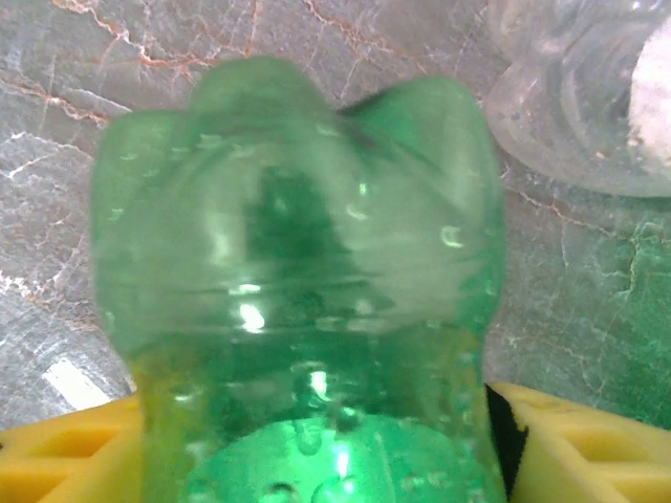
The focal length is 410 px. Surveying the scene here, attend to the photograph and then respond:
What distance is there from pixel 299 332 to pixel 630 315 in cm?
10.0

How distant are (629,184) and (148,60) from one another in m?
0.12

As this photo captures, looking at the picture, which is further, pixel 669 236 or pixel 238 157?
pixel 669 236

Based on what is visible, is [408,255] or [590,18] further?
[590,18]

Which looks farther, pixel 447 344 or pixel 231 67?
pixel 231 67

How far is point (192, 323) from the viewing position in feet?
0.22

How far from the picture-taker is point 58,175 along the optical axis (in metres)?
0.09

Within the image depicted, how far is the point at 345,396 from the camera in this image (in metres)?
0.06

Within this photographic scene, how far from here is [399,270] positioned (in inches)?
2.84

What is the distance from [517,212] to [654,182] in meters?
0.04

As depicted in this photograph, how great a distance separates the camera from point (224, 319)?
0.218 feet

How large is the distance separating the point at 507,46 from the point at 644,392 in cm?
10.2

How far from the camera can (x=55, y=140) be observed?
93mm

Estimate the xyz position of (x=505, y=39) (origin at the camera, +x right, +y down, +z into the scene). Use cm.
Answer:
(4.4, -5.3, 10.2)

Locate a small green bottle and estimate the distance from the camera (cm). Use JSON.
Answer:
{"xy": [304, 293], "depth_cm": 6.7}

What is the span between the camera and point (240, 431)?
0.201ft

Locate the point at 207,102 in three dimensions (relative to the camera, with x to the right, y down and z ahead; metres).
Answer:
(-0.028, -0.034, 0.092)

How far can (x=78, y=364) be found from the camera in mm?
97

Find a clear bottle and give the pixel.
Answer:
(587,94)
